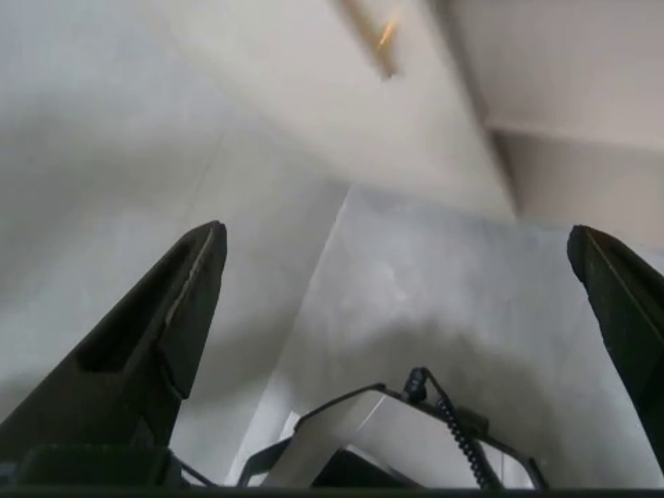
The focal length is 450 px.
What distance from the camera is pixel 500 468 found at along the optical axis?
22.59 inches

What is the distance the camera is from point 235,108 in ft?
2.390

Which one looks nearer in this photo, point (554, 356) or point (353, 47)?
point (353, 47)

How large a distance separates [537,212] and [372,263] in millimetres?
375

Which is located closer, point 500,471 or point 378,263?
point 500,471

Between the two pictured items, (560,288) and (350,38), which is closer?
(350,38)

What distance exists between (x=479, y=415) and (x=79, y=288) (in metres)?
0.682

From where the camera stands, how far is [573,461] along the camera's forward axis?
0.713m

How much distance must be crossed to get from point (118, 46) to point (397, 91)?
0.349m

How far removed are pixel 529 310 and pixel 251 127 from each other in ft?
1.909

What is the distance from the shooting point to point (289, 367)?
105.1 centimetres

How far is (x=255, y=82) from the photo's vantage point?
632 mm

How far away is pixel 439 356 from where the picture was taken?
2.833ft

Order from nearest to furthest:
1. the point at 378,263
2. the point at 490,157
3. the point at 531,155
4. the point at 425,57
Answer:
the point at 425,57, the point at 490,157, the point at 531,155, the point at 378,263

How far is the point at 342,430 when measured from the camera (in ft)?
2.309

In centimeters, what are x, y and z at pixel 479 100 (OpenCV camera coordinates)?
(15.0, -15.2, 45.0)

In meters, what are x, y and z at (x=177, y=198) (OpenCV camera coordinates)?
(-0.239, -0.079, 0.726)

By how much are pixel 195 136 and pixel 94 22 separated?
0.193m

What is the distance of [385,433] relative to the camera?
2.190ft

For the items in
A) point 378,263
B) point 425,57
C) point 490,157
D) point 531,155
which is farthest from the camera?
point 378,263

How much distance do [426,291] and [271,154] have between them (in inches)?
15.76

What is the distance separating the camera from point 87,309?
68.0cm

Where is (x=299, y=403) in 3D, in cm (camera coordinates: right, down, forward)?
(-7.2, 34.6, 102.5)
